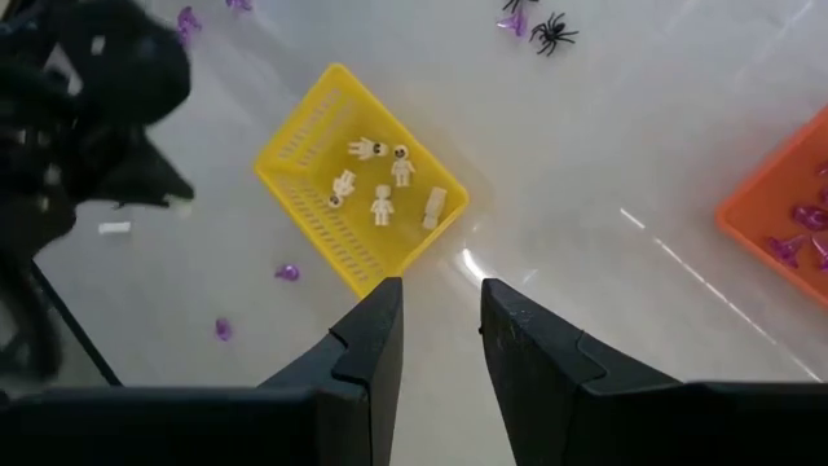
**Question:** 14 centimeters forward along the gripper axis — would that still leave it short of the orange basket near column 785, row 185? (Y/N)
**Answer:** Y

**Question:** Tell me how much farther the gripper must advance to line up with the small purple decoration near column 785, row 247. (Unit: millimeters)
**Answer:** ~156 millimeters

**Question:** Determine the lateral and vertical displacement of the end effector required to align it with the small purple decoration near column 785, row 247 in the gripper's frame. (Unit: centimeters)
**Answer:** 23.5 centimeters right; 5.1 centimeters down

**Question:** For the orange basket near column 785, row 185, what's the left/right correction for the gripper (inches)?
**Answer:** 9.3 inches right

